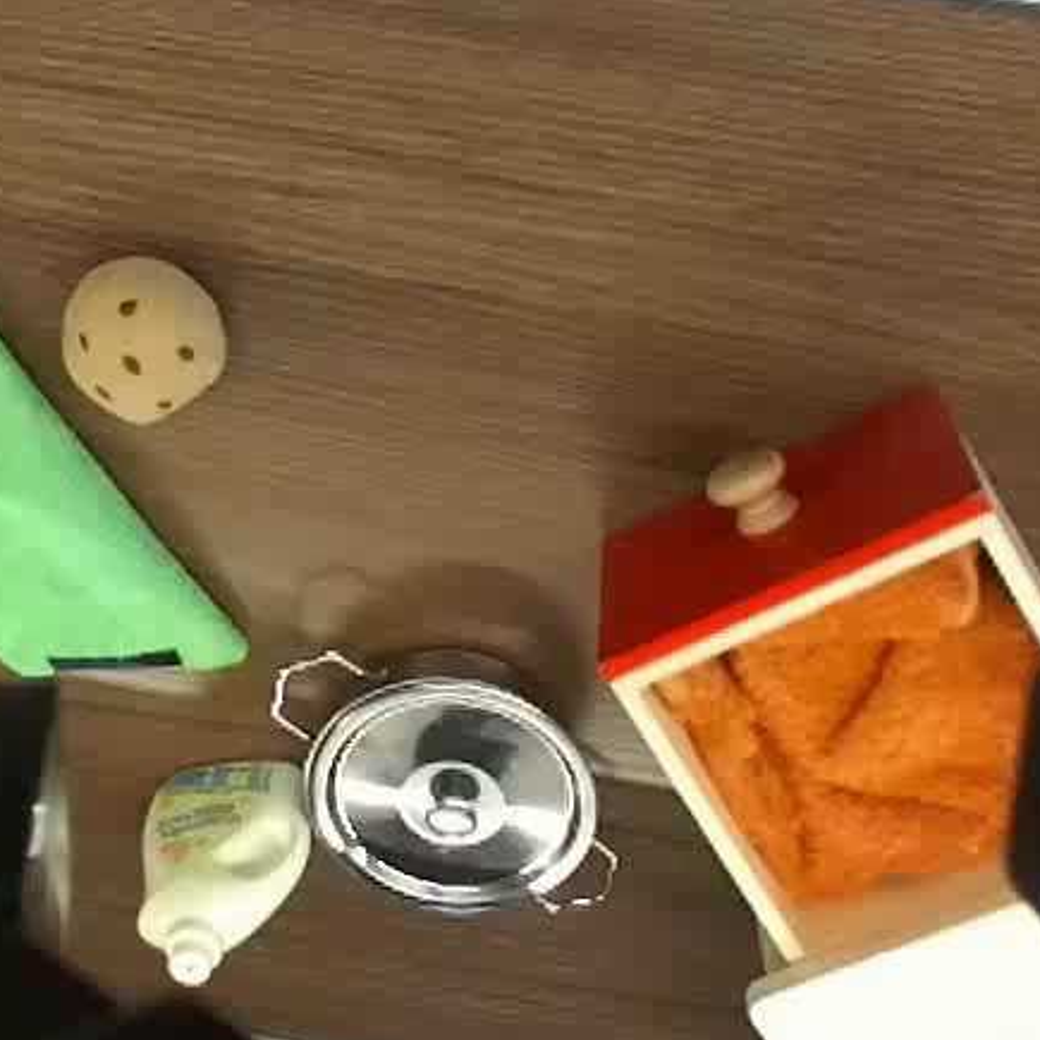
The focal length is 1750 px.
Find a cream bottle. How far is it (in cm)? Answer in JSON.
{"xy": [230, 857], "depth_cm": 64.2}
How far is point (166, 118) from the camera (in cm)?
54.6
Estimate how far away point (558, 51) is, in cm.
51.6
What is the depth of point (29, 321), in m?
0.590
